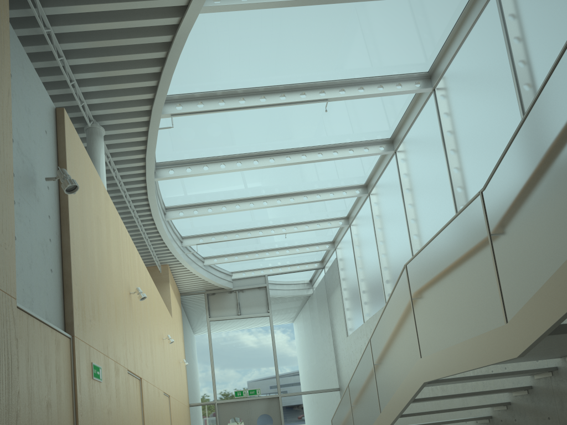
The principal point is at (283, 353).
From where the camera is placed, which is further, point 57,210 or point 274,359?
point 274,359

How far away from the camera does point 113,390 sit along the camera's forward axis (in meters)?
4.94

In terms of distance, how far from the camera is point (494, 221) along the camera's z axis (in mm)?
3316

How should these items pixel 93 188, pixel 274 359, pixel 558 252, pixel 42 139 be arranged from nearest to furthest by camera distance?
1. pixel 558 252
2. pixel 42 139
3. pixel 93 188
4. pixel 274 359

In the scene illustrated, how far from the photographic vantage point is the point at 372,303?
10985 millimetres

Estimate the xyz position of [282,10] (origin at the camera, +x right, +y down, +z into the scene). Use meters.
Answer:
(-0.02, -4.02, 5.51)

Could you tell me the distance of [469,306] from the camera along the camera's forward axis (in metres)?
3.76

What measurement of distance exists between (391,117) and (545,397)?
547 centimetres

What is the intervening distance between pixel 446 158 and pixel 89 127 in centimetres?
500

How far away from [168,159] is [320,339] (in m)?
8.22

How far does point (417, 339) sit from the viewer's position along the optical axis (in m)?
4.81

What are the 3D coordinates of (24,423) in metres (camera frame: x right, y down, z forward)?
(-1.55, 0.42, 2.80)

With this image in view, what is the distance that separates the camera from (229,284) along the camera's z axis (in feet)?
49.0

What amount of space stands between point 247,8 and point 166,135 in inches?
108

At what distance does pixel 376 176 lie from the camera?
991cm

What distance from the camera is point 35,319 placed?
312 cm

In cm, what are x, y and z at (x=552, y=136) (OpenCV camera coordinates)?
(154, -124, 268)

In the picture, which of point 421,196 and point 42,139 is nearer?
point 42,139

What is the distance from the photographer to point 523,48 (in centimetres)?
514

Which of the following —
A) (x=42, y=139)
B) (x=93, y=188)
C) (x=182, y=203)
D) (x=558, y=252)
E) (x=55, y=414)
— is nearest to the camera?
(x=558, y=252)

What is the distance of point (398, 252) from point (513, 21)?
427 centimetres

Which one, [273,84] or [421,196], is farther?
[421,196]

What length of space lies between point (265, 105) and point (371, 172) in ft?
12.5
